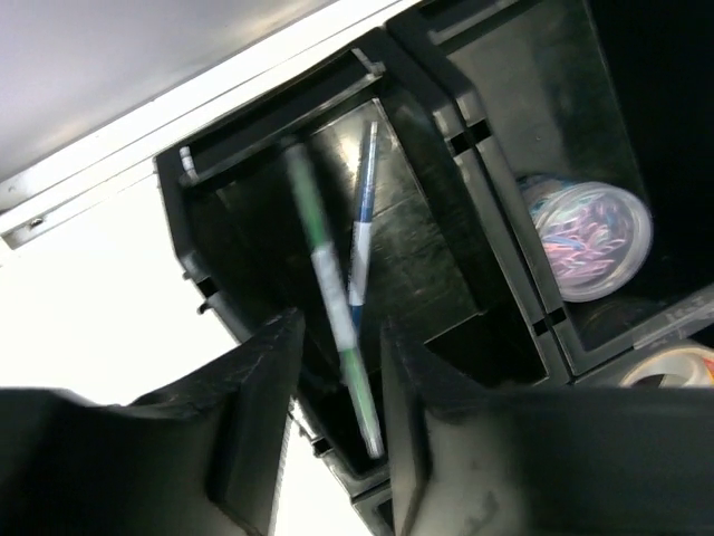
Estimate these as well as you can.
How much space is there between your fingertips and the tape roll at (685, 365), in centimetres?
About 22.5 centimetres.

